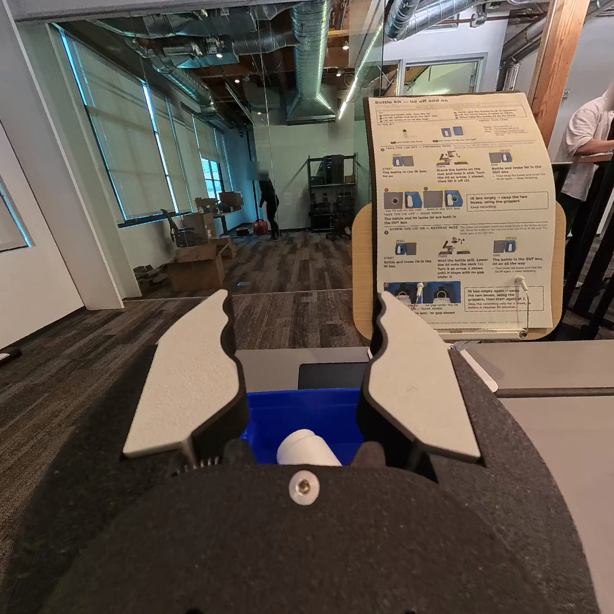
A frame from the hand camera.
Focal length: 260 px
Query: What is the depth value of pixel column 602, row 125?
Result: Roughly 208.4cm.
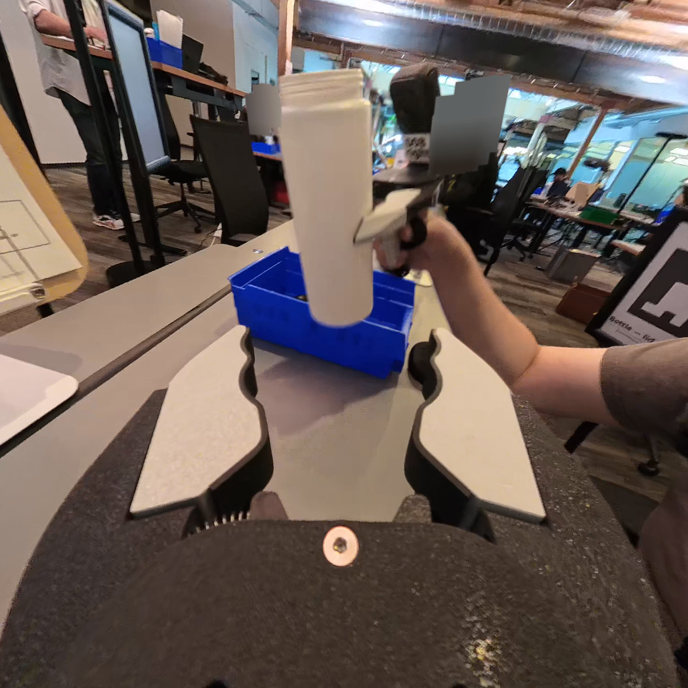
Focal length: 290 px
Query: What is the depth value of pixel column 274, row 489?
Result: Roughly 29.9cm.
